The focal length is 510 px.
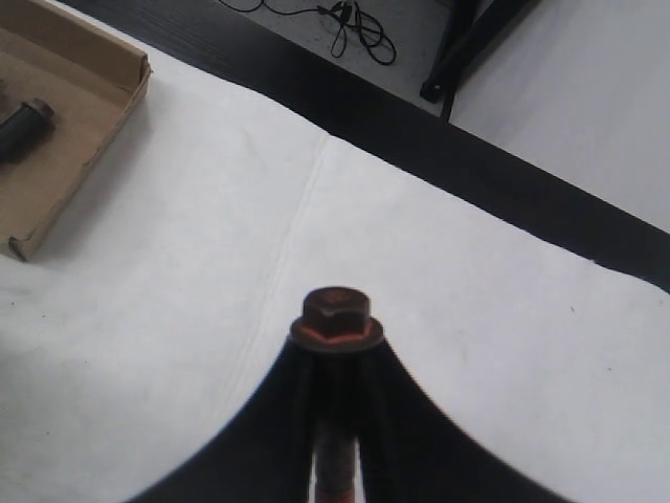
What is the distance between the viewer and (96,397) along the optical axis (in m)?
0.30

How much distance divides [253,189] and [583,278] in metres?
0.30

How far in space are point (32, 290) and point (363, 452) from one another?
0.28m

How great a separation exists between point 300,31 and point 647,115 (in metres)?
1.02

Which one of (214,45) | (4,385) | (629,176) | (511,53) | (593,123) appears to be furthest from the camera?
(511,53)

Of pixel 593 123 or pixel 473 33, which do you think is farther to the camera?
pixel 473 33

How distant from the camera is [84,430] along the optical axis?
295 millimetres

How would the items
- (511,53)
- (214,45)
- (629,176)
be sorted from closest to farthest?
1. (214,45)
2. (629,176)
3. (511,53)

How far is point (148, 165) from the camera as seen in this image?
364 mm

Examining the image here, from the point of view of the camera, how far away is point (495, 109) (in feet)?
3.88

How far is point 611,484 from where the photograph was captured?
39.8 centimetres

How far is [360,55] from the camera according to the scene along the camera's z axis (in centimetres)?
149.5

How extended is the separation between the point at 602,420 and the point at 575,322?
80 mm

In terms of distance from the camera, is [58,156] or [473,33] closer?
[58,156]

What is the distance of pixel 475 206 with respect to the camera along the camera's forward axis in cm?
45.3

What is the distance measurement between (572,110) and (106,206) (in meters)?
0.77

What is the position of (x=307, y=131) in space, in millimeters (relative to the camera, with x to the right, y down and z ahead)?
(-24, -79, 418)

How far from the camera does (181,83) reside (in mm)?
396

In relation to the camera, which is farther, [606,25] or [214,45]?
[606,25]

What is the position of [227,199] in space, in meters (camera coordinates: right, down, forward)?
(-0.079, -0.021, 0.375)

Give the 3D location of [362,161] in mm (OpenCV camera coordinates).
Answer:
(22, -55, 428)

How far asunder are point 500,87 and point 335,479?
123.0cm

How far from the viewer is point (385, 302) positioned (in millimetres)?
389
